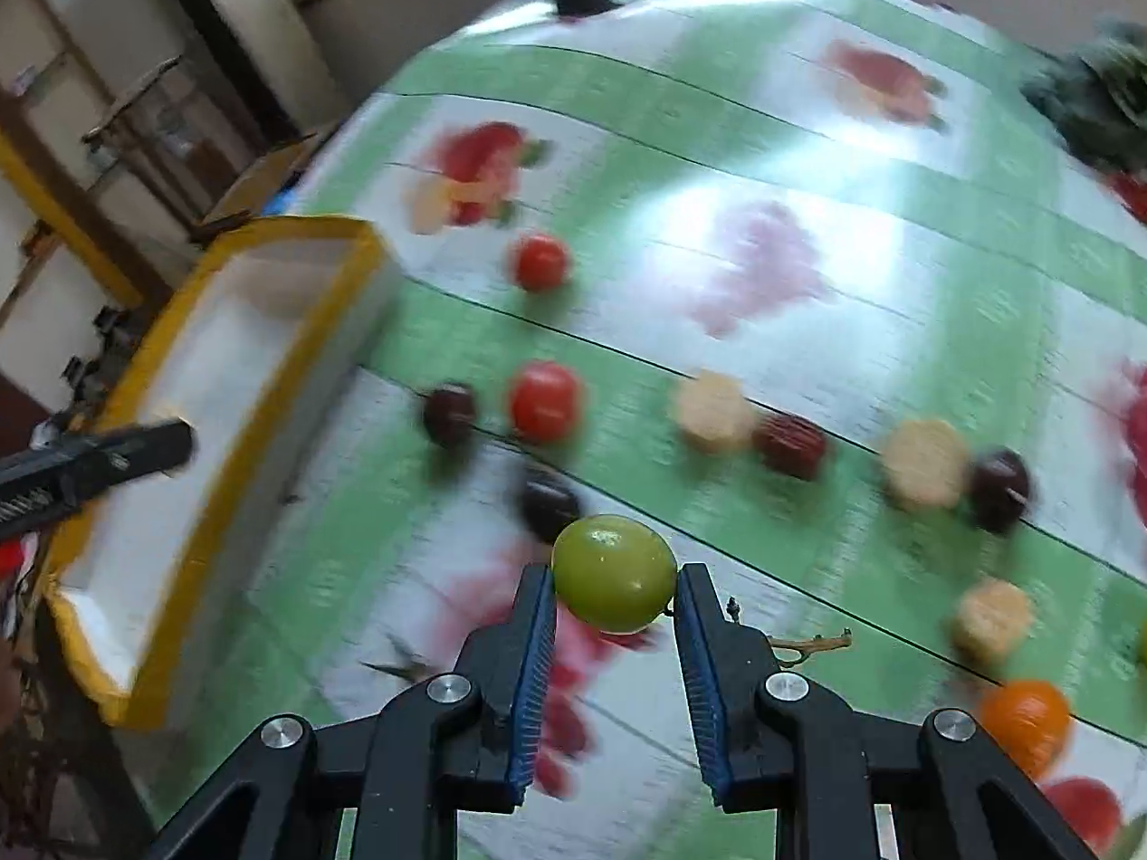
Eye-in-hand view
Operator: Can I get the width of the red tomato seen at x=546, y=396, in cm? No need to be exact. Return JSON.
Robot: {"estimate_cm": 3}
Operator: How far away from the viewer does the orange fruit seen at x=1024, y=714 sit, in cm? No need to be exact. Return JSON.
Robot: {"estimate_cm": 11}
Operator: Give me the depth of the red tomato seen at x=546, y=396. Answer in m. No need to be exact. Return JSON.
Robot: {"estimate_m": 0.21}
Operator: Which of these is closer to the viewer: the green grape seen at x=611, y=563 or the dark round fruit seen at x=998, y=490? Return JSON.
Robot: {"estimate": "green grape"}
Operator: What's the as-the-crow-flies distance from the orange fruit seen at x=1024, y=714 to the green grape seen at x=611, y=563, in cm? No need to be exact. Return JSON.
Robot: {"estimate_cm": 13}
